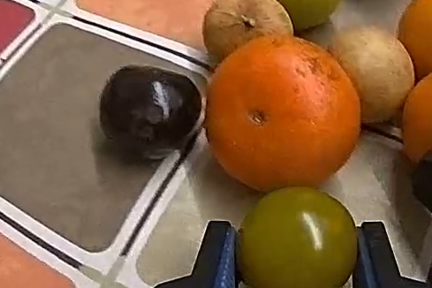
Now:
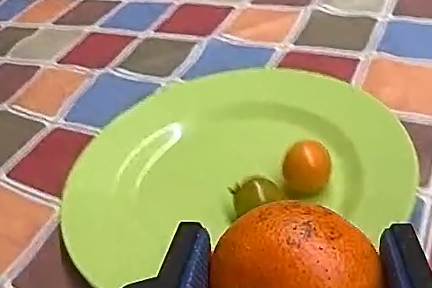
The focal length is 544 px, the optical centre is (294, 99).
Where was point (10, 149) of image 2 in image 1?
out of view
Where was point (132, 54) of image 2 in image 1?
out of view
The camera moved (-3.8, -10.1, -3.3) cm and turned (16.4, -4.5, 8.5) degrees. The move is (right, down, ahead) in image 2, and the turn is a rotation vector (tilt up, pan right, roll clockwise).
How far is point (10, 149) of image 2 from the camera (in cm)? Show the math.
Match in image 1: out of view, so can't triangulate
Depth: about 39.3 cm
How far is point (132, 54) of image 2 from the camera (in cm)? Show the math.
Match in image 1: out of view, so can't triangulate
Depth: about 50.1 cm
